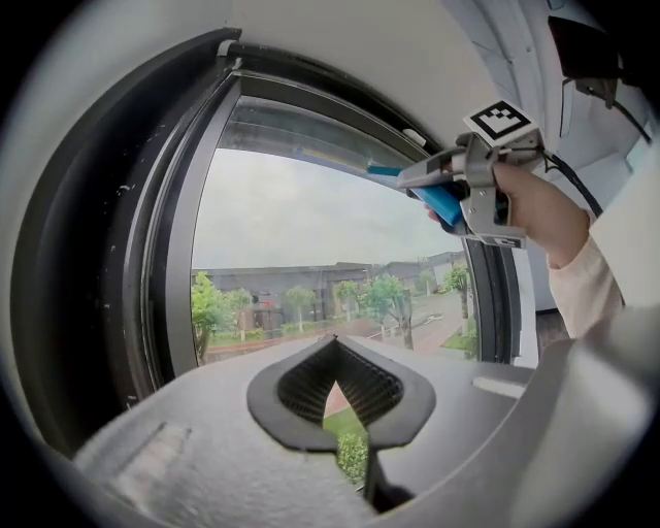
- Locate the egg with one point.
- Not in the image.
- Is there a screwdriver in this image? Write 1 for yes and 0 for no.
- 0
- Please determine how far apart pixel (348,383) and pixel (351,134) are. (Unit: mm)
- 449 mm.
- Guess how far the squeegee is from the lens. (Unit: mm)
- 163 mm.
